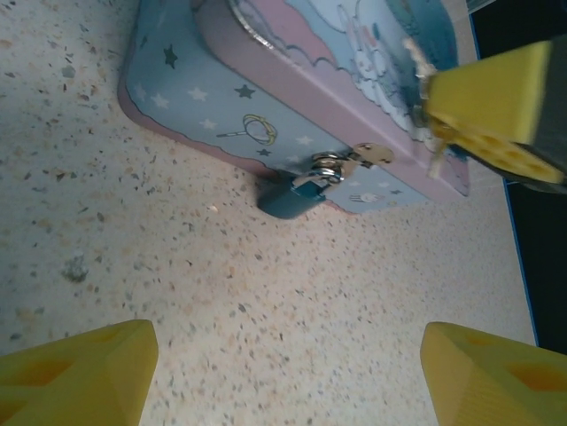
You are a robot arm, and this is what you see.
**How far is the cartoon tin at pixel [204, 97] from where the picture was taken in inches?**
4.7 in

**Where along the depth axis is point [292, 239], counting from the camera in inches?**
7.6 in

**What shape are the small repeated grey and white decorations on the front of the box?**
Stars

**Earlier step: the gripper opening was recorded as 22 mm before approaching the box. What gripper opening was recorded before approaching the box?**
The recorded gripper opening was 22 mm.

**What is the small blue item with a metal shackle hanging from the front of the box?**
It is a padlock.

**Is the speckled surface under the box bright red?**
No, the speckled surface is a pale off-white or beige, not bright red.

**What's the range from the camera to point [337, 166] in inches?**
5.9 in

